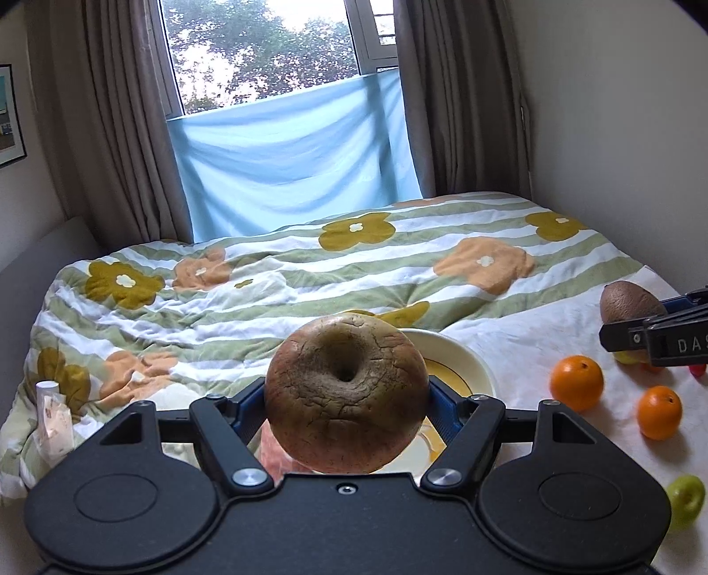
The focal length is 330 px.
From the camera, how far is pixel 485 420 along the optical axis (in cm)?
8.4

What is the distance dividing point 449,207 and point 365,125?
0.595 metres

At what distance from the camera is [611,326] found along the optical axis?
6.25 inches

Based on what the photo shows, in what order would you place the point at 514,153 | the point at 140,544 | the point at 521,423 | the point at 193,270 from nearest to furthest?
1. the point at 140,544
2. the point at 521,423
3. the point at 193,270
4. the point at 514,153

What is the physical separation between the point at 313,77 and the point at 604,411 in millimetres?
1576

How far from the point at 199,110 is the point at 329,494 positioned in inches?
65.38

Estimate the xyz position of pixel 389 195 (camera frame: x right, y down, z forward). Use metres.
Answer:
(0.210, -0.557, 1.570)

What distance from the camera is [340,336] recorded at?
12.7 cm

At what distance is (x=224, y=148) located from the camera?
52.43 inches

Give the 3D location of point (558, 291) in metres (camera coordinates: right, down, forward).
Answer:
(0.523, -0.038, 0.697)

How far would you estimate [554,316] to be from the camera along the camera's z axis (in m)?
0.386

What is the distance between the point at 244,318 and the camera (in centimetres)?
85.9

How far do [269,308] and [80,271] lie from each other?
73.3cm

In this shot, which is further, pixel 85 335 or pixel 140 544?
pixel 85 335

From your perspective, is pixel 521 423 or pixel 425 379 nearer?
pixel 521 423

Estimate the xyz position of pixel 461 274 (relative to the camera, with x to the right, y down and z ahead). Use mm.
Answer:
(298, -85, 827)

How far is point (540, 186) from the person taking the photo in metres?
1.265

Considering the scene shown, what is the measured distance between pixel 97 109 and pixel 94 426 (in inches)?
50.44

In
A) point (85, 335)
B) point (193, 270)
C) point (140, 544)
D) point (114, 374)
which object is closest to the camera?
point (140, 544)

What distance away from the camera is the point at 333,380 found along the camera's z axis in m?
0.117

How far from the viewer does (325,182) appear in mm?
1487

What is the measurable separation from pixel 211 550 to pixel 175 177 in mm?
1605

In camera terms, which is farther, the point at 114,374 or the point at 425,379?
the point at 114,374
